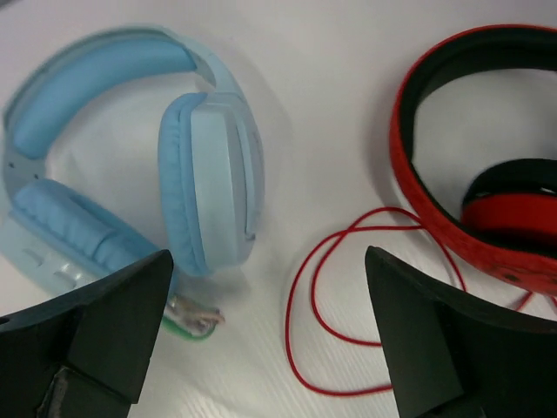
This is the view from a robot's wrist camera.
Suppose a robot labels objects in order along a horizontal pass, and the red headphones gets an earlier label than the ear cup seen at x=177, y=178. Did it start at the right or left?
right
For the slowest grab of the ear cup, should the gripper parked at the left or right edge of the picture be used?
right
